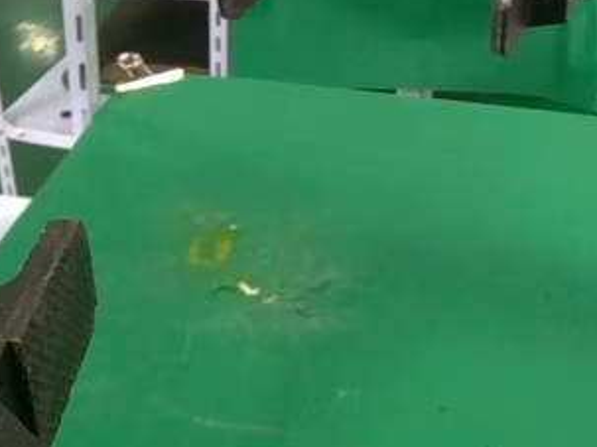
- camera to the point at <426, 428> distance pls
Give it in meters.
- Depth: 0.540 m.
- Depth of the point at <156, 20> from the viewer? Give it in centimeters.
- It's 283.6 cm away.
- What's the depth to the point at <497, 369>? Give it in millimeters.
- Estimated at 583 mm.
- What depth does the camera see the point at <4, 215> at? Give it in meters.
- Depth: 0.904 m.
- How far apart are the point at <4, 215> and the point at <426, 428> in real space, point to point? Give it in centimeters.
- Roughly 55.0 cm in a straight line.
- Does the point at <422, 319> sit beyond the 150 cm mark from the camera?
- no
